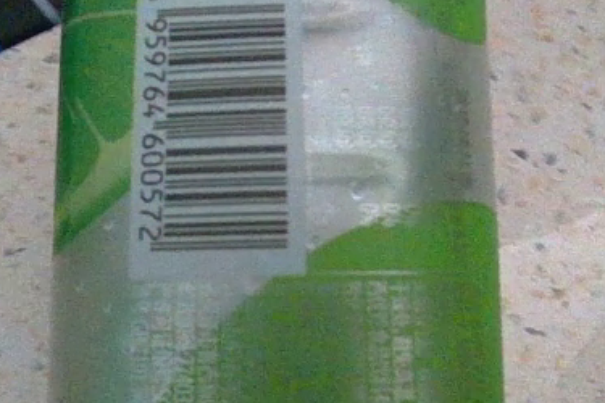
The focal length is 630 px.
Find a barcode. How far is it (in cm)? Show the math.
Pixel: (276, 247)
Edge pixels: (134, 116), (300, 116)
Size in the image = 300 - 134 = 166 px
Physical size ≈ 1.5 cm
Depth = focal length * physical size / size in the image = 630 * 1.5 / 166 = 5.7 cm
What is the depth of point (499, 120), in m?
0.143
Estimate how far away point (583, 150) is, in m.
0.138
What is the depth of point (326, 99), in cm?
5.7
